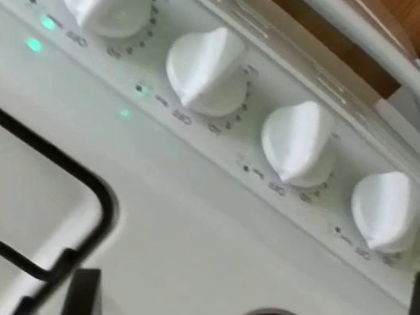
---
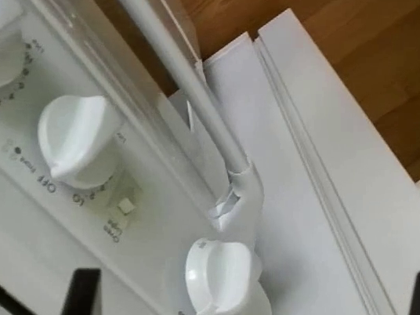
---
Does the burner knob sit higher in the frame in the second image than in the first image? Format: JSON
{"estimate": "no"}
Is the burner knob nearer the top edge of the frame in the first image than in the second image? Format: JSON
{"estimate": "yes"}
